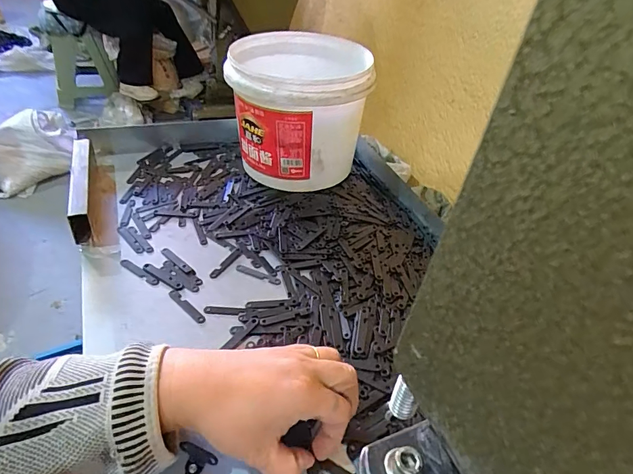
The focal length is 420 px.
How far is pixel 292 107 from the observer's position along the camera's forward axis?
477 mm

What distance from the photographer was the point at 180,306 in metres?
0.405

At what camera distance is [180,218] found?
0.505m

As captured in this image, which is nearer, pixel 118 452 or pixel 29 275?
pixel 118 452

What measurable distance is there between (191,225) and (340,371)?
27.8 cm

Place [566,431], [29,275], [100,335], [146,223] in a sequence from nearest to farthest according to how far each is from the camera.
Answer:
1. [566,431]
2. [100,335]
3. [146,223]
4. [29,275]

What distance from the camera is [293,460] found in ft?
0.914

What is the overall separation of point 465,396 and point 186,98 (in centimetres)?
252.1

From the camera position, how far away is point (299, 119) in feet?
1.588

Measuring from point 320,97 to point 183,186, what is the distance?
0.218m

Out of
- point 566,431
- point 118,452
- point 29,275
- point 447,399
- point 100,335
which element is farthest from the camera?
point 29,275

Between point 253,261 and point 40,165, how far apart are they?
5.634ft

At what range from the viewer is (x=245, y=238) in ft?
1.608

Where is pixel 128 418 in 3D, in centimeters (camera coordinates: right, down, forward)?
(-11.2, 10.9, 25.0)

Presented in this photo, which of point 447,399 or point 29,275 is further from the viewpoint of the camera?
point 29,275

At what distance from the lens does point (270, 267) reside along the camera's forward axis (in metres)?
0.460

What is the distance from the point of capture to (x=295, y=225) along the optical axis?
1.681 ft

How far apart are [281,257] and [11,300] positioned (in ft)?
4.342

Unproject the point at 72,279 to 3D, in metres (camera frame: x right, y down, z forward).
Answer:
(-0.831, 0.146, 1.423)

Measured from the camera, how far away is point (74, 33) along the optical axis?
2.147m

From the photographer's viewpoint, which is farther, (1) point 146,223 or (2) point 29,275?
(2) point 29,275

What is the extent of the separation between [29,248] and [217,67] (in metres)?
1.349

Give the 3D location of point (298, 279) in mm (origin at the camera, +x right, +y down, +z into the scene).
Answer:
(-19, 46, 449)
